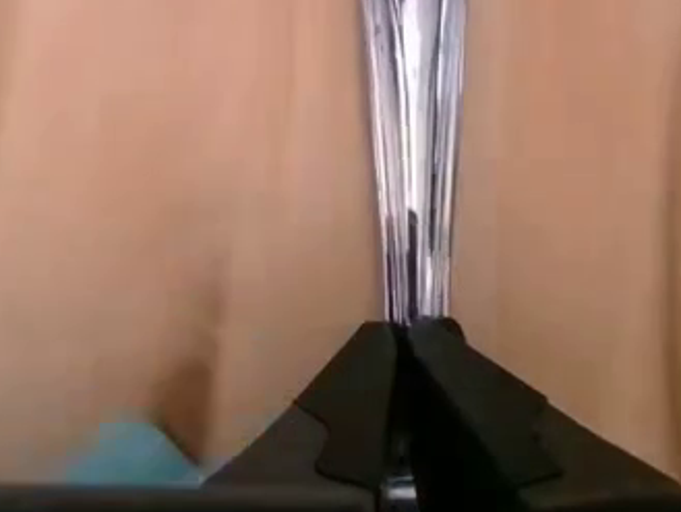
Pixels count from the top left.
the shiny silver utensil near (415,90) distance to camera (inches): 4
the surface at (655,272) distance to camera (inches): 4
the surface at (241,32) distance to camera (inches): 4
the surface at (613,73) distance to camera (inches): 4
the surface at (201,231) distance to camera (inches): 4
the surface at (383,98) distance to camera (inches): 4
